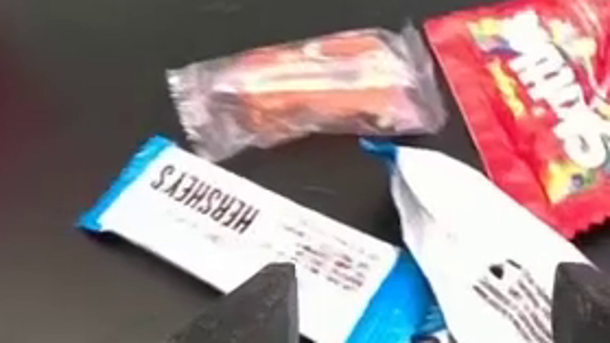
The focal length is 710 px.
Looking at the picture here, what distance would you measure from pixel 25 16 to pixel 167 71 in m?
0.059

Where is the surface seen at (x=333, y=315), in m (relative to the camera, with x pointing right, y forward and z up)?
(0.007, 0.165, -0.033)

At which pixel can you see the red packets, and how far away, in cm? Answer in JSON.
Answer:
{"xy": [595, 84], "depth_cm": 18.9}

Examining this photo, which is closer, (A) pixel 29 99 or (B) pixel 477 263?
(B) pixel 477 263

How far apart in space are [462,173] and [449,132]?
1.29 inches

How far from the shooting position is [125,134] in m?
0.215

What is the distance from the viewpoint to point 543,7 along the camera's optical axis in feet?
0.682

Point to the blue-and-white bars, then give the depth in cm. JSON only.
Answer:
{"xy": [256, 228], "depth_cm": 18.0}

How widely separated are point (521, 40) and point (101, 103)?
5.00 inches

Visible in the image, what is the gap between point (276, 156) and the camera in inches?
8.01

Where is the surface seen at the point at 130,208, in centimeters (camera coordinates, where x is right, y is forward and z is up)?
(-4.5, 18.9, -1.0)

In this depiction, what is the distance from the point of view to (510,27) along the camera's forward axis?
20.7cm

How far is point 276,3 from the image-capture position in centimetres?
23.5

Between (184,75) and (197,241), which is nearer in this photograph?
(197,241)

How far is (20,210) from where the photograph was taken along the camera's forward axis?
8.10 inches

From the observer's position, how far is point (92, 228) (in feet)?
0.628

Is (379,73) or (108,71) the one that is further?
(108,71)

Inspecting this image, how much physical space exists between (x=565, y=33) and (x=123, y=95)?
133 mm

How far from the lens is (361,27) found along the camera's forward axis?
224 millimetres
